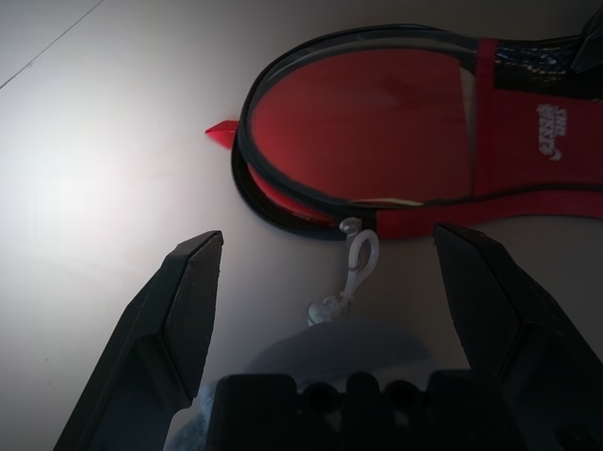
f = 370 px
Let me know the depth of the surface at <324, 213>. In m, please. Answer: 0.226 m.
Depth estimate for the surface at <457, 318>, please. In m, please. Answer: The depth is 0.105 m.
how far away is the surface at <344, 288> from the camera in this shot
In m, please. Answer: It's about 0.210 m away.
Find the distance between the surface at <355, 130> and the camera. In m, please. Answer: 0.254 m.
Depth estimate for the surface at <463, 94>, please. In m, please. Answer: Approximately 0.254 m.
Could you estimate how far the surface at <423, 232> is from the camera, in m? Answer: Estimated at 0.216 m.
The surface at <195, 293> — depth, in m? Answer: Approximately 0.097 m.
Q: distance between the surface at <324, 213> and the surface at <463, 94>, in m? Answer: Best guess: 0.131 m.
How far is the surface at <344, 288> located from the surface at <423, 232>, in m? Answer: I'd say 0.057 m.
